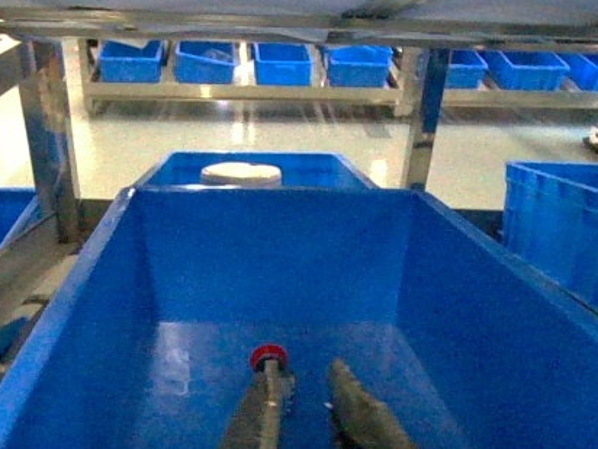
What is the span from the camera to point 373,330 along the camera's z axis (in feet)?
2.343

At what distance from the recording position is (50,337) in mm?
320

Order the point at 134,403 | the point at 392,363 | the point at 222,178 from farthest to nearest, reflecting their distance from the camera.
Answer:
the point at 222,178 > the point at 392,363 > the point at 134,403

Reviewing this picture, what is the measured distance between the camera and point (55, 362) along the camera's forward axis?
12.37 inches

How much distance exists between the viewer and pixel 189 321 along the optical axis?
709mm

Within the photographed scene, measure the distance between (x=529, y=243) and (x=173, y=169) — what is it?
2.077 feet

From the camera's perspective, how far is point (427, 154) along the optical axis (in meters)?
1.061

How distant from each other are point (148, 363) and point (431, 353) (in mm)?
302

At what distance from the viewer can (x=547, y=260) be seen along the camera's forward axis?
98.1 centimetres

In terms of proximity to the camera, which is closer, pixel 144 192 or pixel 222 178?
pixel 144 192

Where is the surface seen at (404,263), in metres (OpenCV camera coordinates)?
(0.125, 0.048, 0.719)

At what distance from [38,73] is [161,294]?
510 mm

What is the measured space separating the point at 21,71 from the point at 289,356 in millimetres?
651

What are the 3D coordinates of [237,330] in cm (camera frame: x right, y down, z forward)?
(-7.5, 12.8, 69.8)

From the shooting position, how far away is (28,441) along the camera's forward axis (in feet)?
0.860

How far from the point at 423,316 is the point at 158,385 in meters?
0.295

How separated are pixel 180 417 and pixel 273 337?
0.584ft

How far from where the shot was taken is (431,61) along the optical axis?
3.267 feet

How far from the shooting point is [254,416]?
83 mm

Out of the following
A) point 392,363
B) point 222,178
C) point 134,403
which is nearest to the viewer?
point 134,403

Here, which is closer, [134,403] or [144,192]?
[134,403]

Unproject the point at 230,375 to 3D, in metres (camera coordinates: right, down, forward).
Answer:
(-0.074, 0.161, 0.611)

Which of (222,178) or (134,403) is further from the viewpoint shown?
(222,178)
